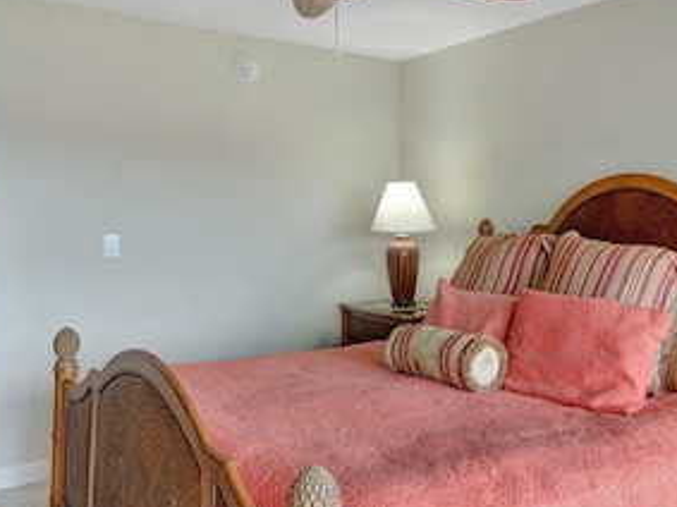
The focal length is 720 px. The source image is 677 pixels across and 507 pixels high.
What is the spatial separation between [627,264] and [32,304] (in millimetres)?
2844

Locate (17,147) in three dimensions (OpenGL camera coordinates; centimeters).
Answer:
(-149, 51, -378)

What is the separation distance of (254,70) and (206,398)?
2444mm

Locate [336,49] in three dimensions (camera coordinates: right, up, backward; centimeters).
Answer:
(1, 124, -442)

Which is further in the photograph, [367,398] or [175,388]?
[367,398]

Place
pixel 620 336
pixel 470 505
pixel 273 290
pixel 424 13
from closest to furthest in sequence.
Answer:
pixel 470 505 → pixel 620 336 → pixel 424 13 → pixel 273 290

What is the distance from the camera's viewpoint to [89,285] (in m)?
3.97

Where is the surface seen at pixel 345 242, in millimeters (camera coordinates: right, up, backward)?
(73, 69, -4732)

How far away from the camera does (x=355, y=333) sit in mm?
4230

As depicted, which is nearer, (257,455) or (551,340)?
(257,455)

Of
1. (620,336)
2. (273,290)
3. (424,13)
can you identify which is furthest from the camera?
(273,290)

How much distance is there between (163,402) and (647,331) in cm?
148

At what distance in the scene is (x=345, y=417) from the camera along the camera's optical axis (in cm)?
217

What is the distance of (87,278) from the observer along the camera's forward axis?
3.96 metres

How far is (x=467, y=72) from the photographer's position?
14.0ft

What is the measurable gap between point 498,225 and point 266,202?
1392mm

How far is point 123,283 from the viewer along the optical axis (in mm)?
4055

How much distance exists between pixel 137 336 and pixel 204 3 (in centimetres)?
176

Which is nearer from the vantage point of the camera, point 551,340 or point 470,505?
point 470,505

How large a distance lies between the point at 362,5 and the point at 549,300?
6.15 feet

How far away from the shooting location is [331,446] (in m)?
1.89

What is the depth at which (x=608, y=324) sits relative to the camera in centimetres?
231

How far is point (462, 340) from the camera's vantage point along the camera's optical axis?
2557mm
